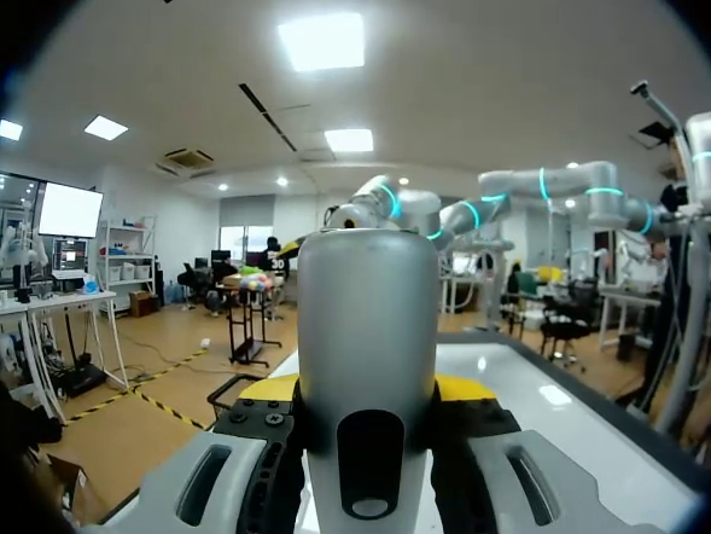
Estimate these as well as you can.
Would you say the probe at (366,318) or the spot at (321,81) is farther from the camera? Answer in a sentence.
The spot at (321,81) sits farther back.
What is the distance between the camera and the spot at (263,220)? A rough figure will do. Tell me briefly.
Around 5.2 m.
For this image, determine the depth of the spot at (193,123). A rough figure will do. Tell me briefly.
About 2.3 m from the camera.
